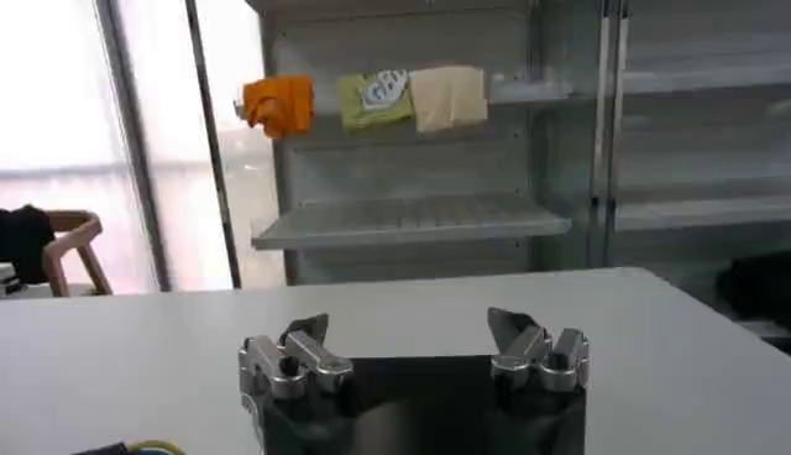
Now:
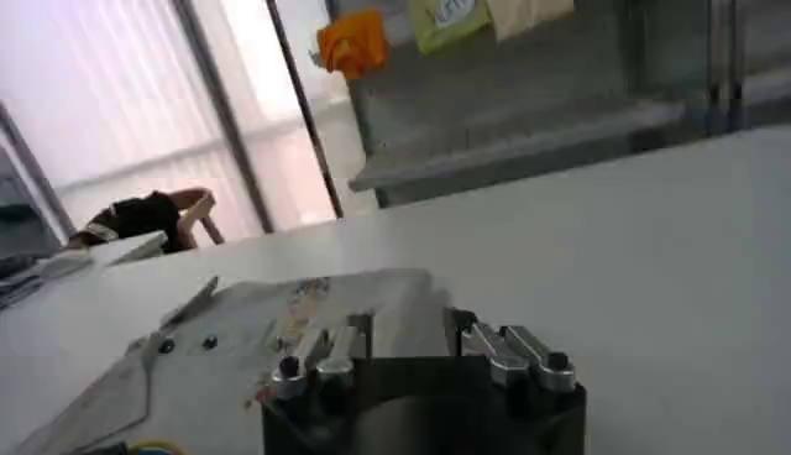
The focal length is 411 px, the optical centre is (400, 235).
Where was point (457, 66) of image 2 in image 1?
[382, 142]
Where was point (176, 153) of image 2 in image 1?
[65, 168]
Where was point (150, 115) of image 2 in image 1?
[43, 122]
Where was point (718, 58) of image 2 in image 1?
[599, 188]
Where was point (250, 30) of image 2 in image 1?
[181, 62]
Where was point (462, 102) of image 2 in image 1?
[382, 176]
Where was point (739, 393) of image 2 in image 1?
out of view
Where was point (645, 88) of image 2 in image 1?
[544, 196]
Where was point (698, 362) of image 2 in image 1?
out of view
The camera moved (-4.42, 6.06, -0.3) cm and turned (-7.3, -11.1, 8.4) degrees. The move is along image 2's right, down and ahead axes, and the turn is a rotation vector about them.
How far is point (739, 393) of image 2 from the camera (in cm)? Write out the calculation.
Match in image 1: out of view, so can't triangulate
Estimated depth ≈ 20.6 cm
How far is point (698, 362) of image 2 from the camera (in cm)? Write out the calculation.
Match in image 1: out of view, so can't triangulate
Estimated depth ≈ 22.9 cm
